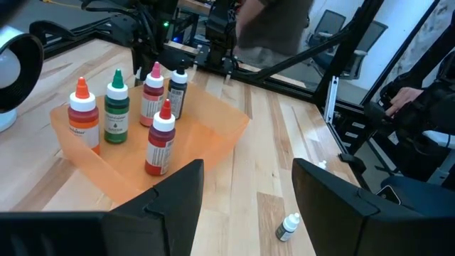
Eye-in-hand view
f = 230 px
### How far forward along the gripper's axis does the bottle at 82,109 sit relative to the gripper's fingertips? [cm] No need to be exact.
approx. 18 centimeters

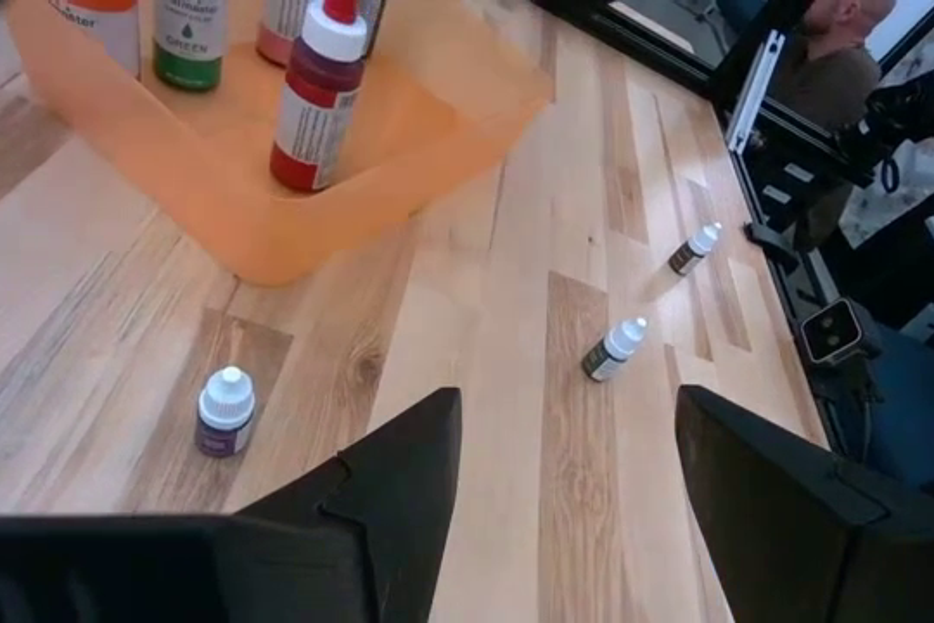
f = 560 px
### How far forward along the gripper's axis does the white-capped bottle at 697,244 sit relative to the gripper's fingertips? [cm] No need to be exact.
approx. 33 centimeters

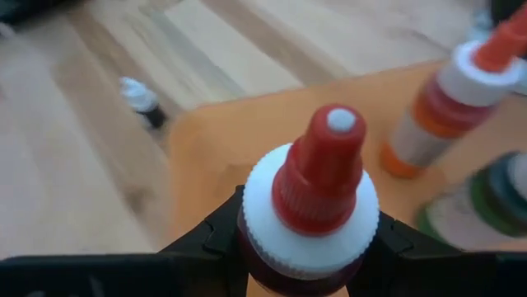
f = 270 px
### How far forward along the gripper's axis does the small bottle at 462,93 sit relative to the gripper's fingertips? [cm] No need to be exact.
approx. 3 centimeters

